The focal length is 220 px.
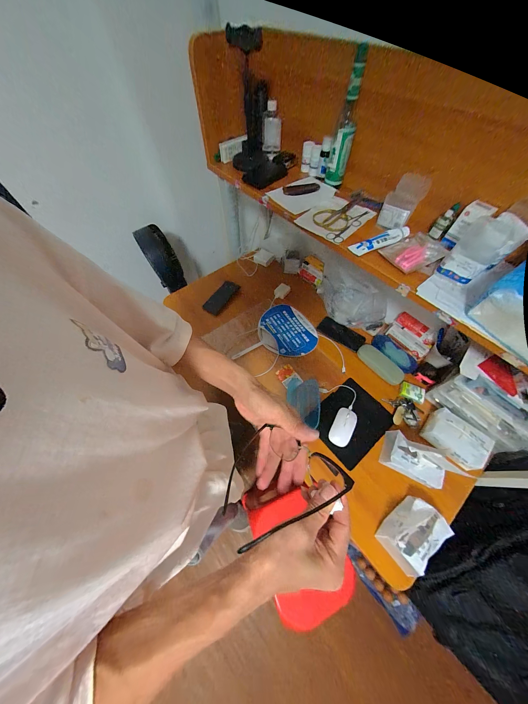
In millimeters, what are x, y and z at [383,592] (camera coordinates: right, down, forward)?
(509, 1027, 955)

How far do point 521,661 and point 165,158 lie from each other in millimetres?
1806

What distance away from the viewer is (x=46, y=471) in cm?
15.4

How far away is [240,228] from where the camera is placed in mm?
1110

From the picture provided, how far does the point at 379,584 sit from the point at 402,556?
2.622ft

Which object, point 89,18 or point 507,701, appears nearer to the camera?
point 89,18

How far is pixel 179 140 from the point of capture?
700mm

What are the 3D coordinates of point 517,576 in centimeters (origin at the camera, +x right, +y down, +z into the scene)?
(62.9, 55.6, 55.5)

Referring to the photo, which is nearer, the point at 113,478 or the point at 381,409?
the point at 113,478

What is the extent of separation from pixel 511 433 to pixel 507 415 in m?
0.051

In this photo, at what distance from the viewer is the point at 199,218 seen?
112.8 cm

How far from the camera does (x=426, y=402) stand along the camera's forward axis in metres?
0.659

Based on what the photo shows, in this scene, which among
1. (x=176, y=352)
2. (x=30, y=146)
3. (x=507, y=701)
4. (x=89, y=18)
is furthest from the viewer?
(x=30, y=146)

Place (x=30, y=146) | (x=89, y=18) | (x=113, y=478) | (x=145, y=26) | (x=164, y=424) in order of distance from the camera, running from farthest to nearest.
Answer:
(x=30, y=146) → (x=89, y=18) → (x=145, y=26) → (x=164, y=424) → (x=113, y=478)

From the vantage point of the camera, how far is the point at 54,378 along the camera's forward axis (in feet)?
0.555

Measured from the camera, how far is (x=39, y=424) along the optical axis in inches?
5.98

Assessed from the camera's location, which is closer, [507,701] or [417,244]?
[417,244]

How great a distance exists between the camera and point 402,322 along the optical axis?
740 mm

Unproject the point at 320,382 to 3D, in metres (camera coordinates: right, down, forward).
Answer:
(0.178, 0.097, 0.709)

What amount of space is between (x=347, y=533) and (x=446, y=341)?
0.619m

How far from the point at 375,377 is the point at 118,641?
729 mm

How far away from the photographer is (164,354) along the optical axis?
1.208 feet

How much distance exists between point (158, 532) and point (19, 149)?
1458 mm
